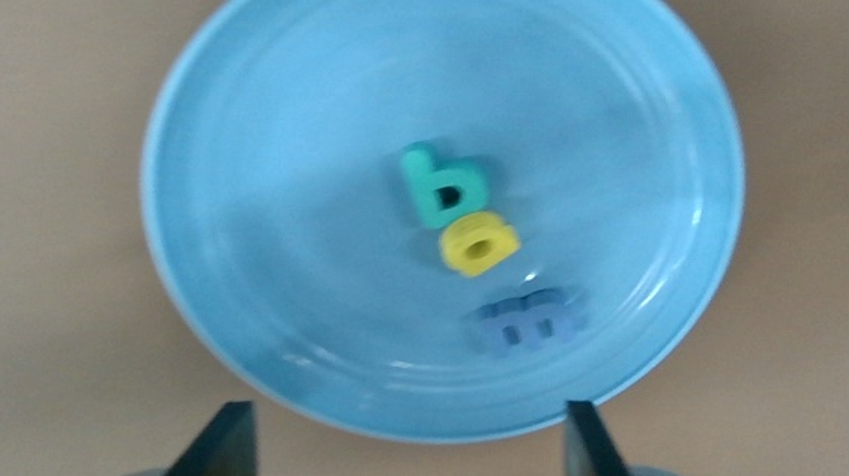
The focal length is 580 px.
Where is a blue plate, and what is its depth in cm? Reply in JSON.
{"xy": [495, 45], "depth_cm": 18.2}
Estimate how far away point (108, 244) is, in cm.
21.8
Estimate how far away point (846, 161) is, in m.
0.213
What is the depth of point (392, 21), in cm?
17.6
